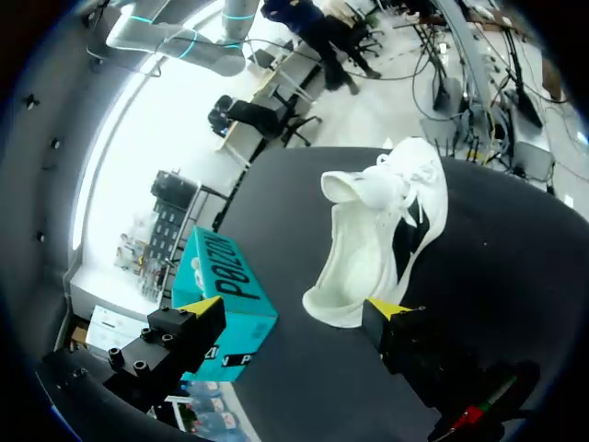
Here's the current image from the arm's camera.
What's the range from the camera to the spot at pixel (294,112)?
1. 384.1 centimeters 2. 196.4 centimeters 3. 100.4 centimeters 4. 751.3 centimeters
2
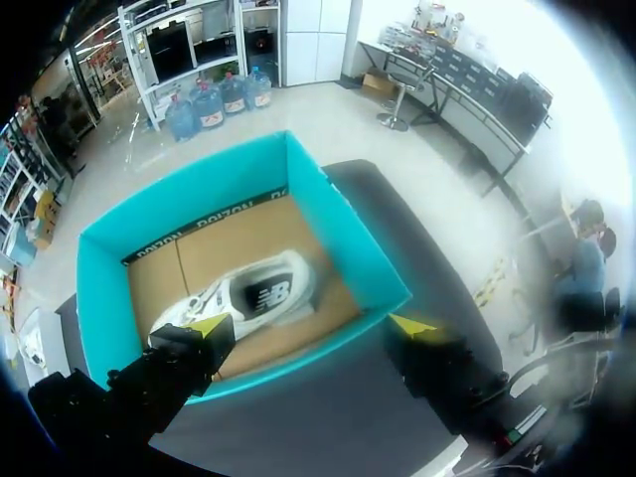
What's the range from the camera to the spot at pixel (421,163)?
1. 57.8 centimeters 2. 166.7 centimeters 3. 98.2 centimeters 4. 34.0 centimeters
2
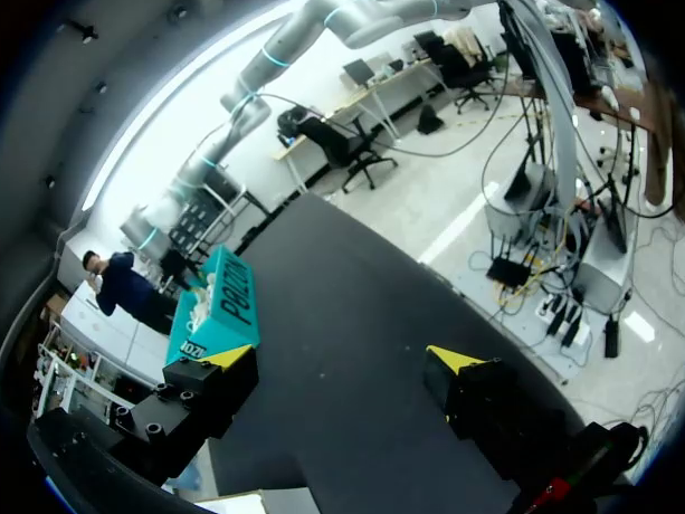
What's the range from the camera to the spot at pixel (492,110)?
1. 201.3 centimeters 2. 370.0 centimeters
1
